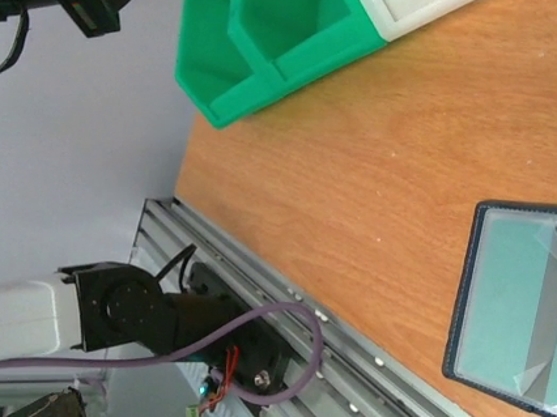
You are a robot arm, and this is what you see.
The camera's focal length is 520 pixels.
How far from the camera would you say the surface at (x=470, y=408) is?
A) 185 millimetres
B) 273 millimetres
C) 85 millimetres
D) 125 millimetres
B
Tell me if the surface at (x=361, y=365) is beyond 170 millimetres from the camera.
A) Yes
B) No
A
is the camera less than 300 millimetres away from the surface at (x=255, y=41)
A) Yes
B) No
B
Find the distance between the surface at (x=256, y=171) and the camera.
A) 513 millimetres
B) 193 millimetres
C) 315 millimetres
A
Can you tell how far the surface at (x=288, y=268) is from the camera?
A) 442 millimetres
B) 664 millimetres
A
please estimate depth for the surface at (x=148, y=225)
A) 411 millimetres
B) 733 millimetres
B
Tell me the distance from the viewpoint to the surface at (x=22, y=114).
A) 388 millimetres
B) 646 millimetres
B
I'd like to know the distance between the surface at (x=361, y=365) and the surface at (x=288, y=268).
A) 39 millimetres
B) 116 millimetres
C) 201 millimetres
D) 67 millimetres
B
